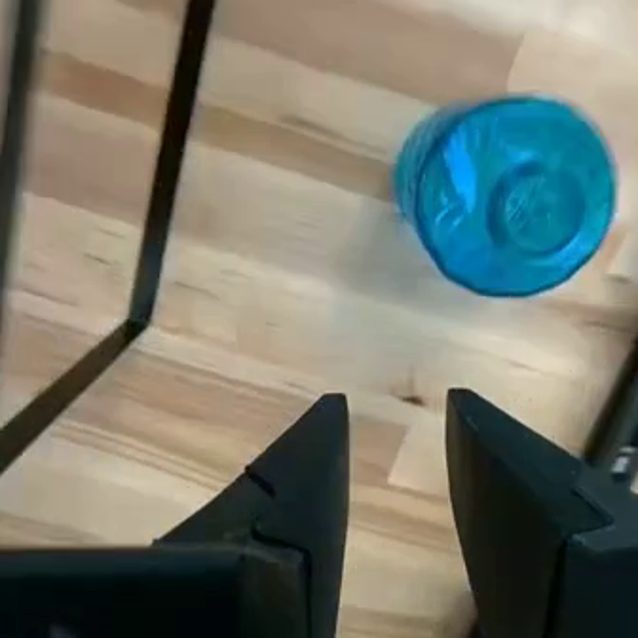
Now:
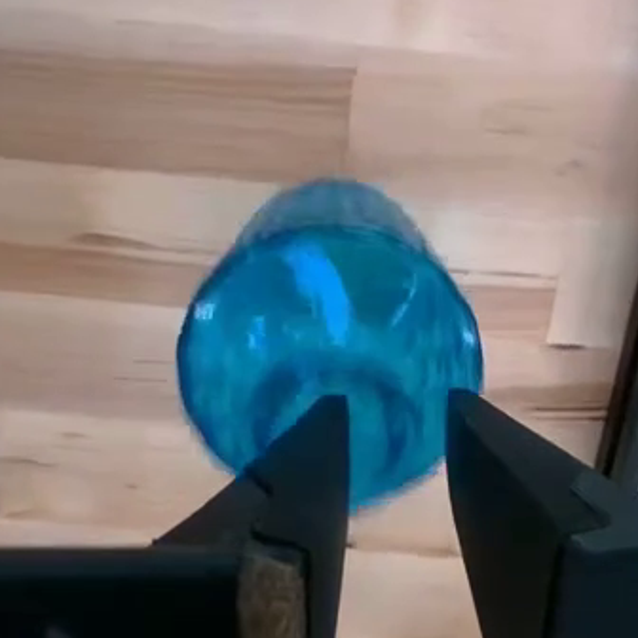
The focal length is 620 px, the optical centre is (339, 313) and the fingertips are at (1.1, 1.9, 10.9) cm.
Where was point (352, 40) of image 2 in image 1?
[525, 15]
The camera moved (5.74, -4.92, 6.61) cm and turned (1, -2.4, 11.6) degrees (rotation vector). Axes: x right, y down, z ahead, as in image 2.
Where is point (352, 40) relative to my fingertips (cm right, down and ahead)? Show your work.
In image 1: (525, 15)
Lens distortion: small
With the camera's turn undone = (525, 15) rotated by (-1, 2.4, -11.6) degrees = (489, -9)
Disparity in x = 489 - 352 = 137 px
Pixels from centre = 489 - 339 = 150 px
Depth = (focal length · move right - pixels from centre · move ahead) / disparity = (620 · 5.74 - 150 · 6.61) / 137 = (3558.8 - 991.5) / 137 = 2567.3 / 137 = 18.7 cm
Right of the camera = (x - centre x) · depth / focal length = (352 - 339) · 18.7 / 620 = 0.4 cm
Down from the camera = (y - centre y) · depth / focal length = (40 - 313) · 18.7 / 620 = -8.2 cm
From the fingertips = (right, down, depth) - fingertips = (0.4, -8.2, 18.7) - (1.1, 1.9, 10.9) = (-0.7, -10.1, 7.8) cm
Between the fingers? no
